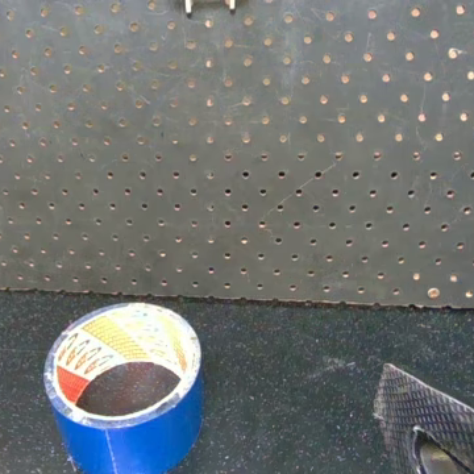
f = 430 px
Query: In the wrist camera image, what side-to-side and up-down translation aligns the tool tip with the tape roll @ <128, 390>?
Result: 33 millimeters to the left and 142 millimeters down in the gripper frame.
Query: Question for the scene: gripper goes 290 millimeters ahead in its facing direction — is the tape roll @ <128, 390> still beyond it?
Result: No.
